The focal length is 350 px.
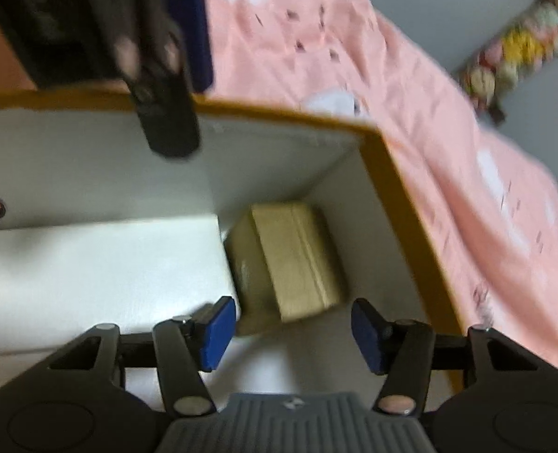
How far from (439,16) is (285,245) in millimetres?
1619

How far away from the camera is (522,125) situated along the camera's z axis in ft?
4.72

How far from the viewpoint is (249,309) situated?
0.17 m

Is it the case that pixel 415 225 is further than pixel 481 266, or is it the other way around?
pixel 481 266

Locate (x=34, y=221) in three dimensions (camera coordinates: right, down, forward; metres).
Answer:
(-0.118, -0.002, 0.138)

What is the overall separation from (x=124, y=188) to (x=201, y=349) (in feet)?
0.27

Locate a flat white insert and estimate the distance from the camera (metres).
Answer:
(83, 281), 0.145 metres

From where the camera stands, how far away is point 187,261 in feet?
0.57

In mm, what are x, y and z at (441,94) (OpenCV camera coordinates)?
(202, -166, 381)

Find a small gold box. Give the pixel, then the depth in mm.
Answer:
(292, 258), 168 mm

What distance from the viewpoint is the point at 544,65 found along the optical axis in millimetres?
1272

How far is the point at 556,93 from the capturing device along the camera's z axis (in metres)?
1.24

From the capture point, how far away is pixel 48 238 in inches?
5.64

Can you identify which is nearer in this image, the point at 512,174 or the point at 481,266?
the point at 481,266

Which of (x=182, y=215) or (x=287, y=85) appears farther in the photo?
(x=287, y=85)

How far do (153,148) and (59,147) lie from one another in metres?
0.04

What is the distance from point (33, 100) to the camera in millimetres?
82

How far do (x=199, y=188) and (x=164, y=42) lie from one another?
0.10 metres

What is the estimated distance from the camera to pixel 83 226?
0.15m
